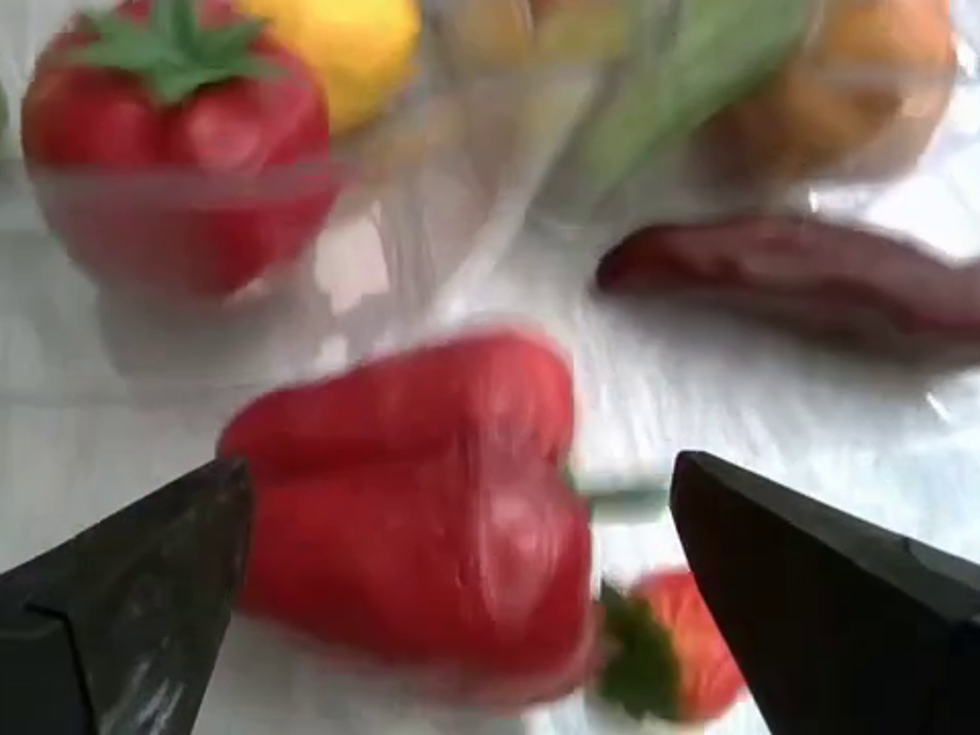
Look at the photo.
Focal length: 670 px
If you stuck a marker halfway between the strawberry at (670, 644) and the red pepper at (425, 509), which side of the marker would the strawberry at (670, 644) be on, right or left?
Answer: right
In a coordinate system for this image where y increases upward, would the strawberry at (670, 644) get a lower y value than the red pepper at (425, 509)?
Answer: yes
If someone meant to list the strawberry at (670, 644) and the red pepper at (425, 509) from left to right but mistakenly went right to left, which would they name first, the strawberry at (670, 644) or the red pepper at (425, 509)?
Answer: the strawberry
